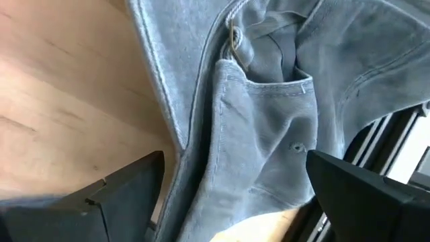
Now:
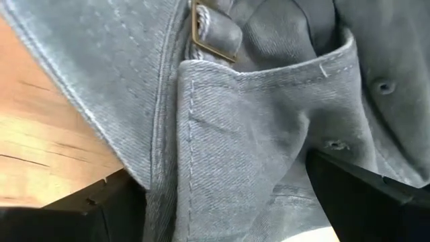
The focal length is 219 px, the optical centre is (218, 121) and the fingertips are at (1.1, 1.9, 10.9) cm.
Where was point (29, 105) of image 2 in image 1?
[40, 62]
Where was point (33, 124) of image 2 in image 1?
[37, 84]
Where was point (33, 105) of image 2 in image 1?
[45, 63]
